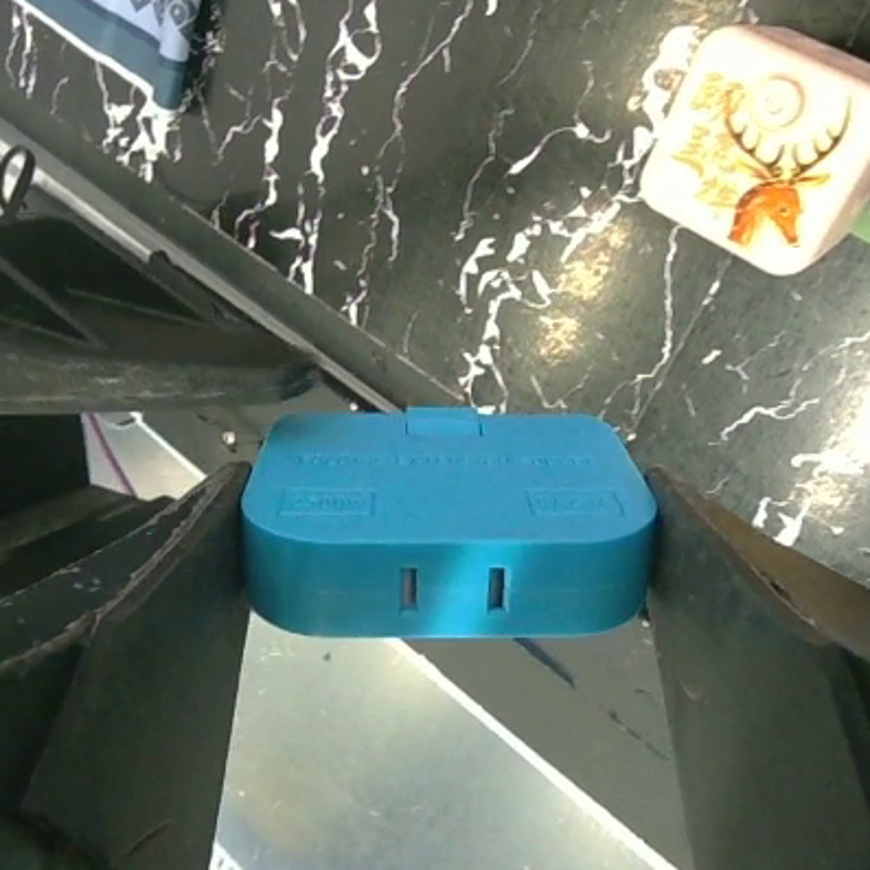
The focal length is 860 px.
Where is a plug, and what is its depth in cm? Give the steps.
Location: (426, 522)
Opposite edges: (244, 522), (654, 522)
Size in pixels = 654 - 244 = 410 px
Real size: about 5.9 cm
Distance = focal length * real size / size in pixels = 860 * 5.9 / 410 = 12.4 cm
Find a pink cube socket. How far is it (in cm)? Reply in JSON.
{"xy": [787, 128], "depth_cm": 23.2}
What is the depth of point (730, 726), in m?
0.10
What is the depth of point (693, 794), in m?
0.11
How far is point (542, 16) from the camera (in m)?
0.36
